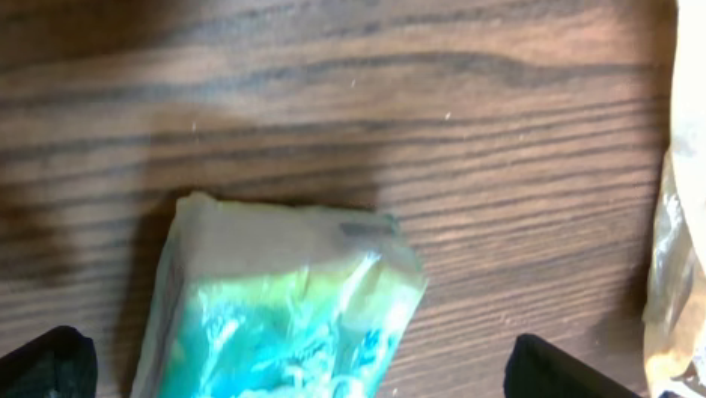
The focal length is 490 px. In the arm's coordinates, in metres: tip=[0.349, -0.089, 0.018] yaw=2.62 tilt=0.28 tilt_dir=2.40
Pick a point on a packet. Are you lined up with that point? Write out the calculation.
Packet: pixel (289, 285)
Where the gripper would land: (291, 355)
Error right in the image ≈ 0.000 m
Error up in the image ≈ 0.017 m
Image right, in the arm's axes = (cos(yaw), sin(yaw)) = (cos(2.62), sin(2.62)) = (-0.867, 0.498)
Image up, in the arm's axes = (-sin(yaw), cos(yaw)) = (-0.498, -0.867)
Move = error right × image right + error up × image up = 0.000 × (-0.867, 0.498) + 0.017 × (-0.498, -0.867) = (-0.008, -0.015) m
Target = tip + move = (0.349, -0.089) + (-0.008, -0.015) = (0.341, -0.104) m
Distance to move = √((-0.008)² + (-0.015)²) = 0.017 m
Lined up (within 0.02 m)? 0.017 < 0.02, so yes
